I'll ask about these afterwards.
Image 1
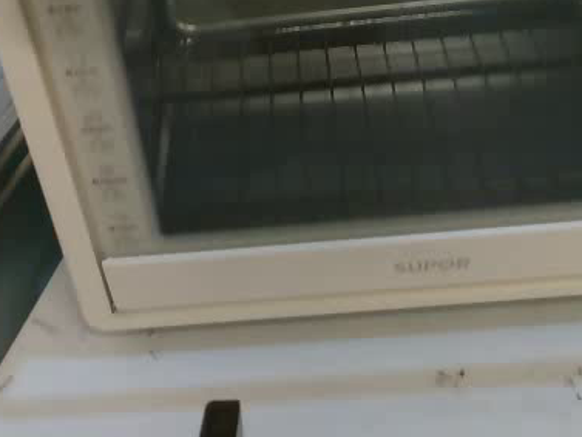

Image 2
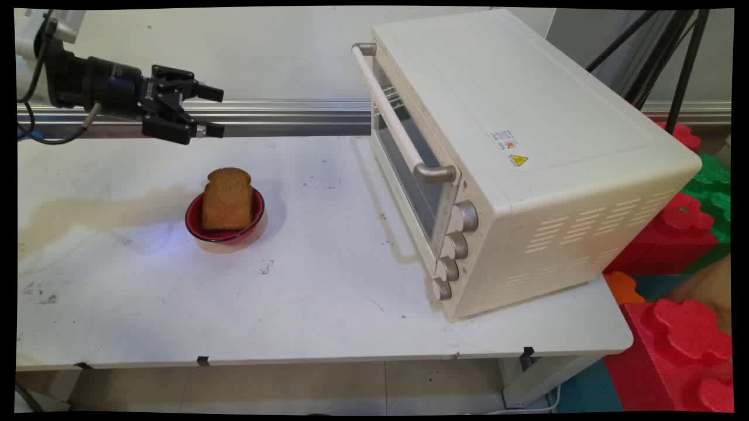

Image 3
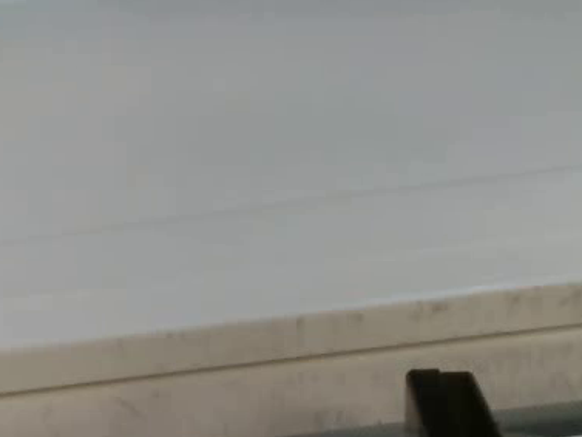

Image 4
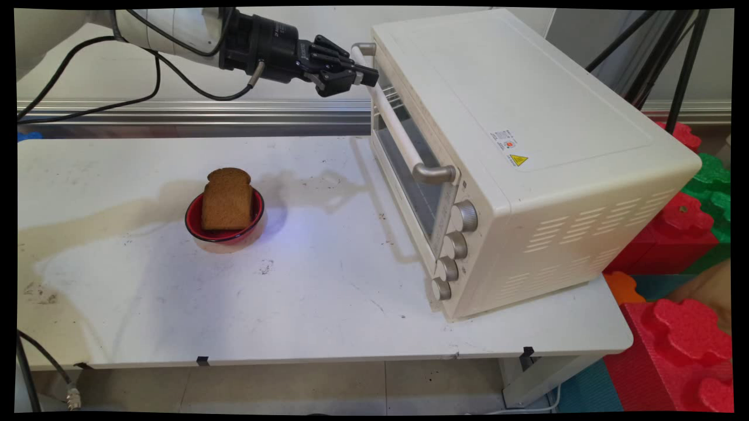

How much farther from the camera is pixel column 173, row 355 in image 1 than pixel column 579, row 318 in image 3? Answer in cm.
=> 30.2cm
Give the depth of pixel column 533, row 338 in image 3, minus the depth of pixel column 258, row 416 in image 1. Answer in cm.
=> -25.2cm
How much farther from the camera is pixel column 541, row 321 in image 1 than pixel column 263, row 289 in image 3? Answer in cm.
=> 29.8cm
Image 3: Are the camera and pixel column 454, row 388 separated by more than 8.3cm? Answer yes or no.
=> yes
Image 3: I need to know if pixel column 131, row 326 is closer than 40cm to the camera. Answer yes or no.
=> yes
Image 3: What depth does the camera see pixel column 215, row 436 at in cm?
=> roughly 27.7cm
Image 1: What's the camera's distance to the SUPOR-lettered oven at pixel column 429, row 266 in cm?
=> roughly 56.2cm
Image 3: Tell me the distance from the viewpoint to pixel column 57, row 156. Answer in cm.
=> roughly 34.0cm
